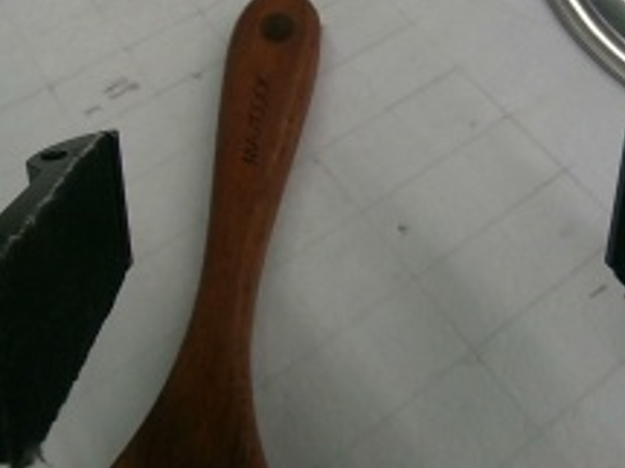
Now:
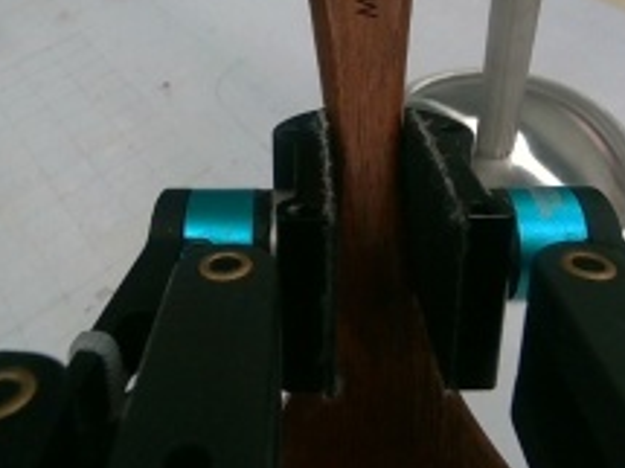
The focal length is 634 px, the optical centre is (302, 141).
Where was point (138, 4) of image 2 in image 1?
out of view
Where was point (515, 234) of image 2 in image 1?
on the gripper
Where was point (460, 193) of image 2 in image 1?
on the gripper
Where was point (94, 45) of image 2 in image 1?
out of view
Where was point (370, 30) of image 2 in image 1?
moved
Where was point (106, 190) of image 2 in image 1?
out of view
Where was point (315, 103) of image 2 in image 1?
out of view
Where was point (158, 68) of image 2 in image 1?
out of view
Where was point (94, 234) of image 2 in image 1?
out of view
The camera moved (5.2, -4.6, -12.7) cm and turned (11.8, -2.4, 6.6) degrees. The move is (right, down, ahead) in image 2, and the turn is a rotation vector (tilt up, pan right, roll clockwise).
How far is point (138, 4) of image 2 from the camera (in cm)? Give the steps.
In image 1: out of view, so can't triangulate
Estimated depth: about 46.7 cm
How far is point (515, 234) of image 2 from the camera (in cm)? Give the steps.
In image 1: it moves with the camera, so can't triangulate
Estimated depth: about 7.7 cm
